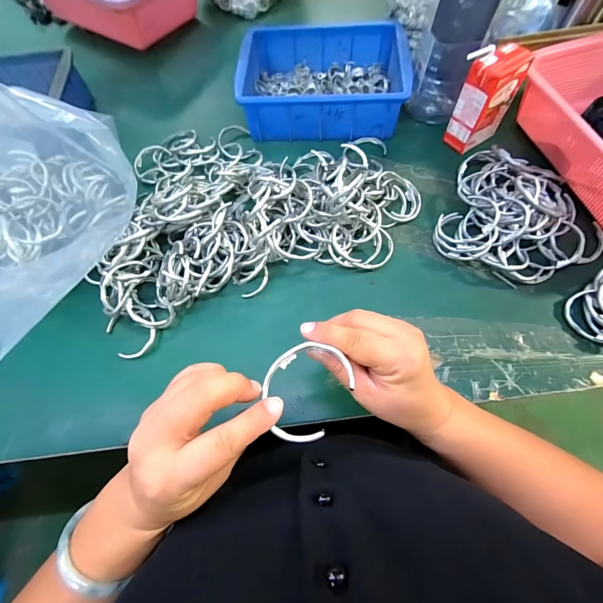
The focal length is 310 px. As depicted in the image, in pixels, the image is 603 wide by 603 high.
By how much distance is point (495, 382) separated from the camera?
0.325m

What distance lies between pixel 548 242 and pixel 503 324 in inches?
4.67

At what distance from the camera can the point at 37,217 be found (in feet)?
1.209

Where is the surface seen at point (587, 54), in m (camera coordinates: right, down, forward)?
(0.392, -0.339, 0.421)

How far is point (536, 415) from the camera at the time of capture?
3.250 feet

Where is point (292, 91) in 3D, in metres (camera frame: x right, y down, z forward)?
(-0.014, -0.330, 0.483)

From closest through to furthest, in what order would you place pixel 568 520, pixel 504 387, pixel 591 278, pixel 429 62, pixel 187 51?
pixel 568 520, pixel 504 387, pixel 591 278, pixel 429 62, pixel 187 51

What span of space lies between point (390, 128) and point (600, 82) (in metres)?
0.324

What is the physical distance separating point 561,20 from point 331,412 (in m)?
0.679

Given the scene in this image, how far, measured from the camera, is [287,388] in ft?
1.098

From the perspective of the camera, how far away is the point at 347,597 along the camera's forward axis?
140 mm

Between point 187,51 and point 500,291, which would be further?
point 187,51

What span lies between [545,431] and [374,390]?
42.47 inches

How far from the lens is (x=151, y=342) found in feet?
1.164

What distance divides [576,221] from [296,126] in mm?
390

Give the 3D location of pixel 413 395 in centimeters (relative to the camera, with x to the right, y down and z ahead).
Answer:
(7.7, 6.4, 21.0)

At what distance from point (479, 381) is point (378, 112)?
0.376 meters

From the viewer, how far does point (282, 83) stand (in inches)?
20.49

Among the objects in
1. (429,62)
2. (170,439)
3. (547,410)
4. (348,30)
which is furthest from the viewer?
(547,410)

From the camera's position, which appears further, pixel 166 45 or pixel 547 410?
pixel 547 410

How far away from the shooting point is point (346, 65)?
50.5cm

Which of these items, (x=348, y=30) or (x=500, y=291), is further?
(x=348, y=30)

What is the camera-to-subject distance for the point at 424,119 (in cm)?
48.0
